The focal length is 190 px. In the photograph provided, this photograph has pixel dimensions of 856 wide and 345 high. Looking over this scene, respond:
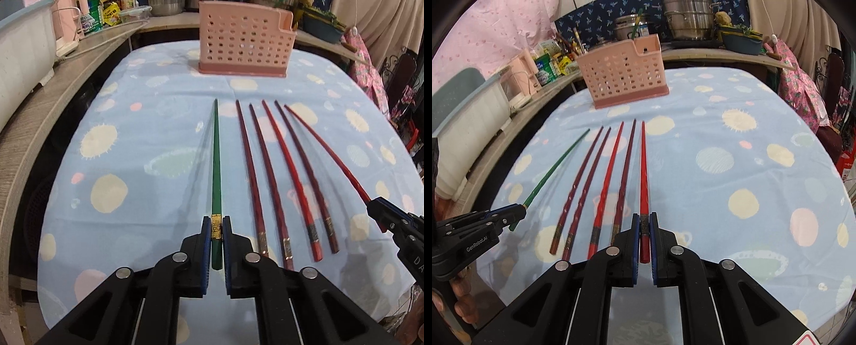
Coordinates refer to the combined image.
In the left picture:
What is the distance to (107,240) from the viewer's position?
15.4 cm

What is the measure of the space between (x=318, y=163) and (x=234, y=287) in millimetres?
206

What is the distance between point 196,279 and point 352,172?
10.03 inches

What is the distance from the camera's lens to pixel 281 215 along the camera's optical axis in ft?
0.57

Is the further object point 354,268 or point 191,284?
point 354,268

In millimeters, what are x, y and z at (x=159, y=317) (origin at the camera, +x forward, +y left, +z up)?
(41, 16, -43)

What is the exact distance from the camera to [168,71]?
12.90 inches

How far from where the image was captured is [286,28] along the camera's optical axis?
276mm

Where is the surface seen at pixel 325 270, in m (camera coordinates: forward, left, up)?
(0.140, -0.112, -0.099)

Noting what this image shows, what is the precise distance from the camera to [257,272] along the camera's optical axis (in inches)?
2.58

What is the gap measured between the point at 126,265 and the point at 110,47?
42.5 centimetres

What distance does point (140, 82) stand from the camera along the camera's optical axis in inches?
11.98

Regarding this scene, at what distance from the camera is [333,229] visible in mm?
163

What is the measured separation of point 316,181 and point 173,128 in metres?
0.19

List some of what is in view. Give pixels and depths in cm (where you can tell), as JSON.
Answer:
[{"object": "white tub", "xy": [9, 77]}, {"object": "wooden counter", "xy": [50, 98]}, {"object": "blue cloth", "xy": [156, 134], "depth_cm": 22.9}, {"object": "pink perforated basket", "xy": [244, 42], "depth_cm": 27.0}, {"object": "green chopstick", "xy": [216, 164]}]

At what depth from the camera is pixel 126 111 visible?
0.26 m

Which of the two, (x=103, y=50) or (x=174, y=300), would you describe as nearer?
(x=174, y=300)

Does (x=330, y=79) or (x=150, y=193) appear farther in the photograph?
(x=330, y=79)
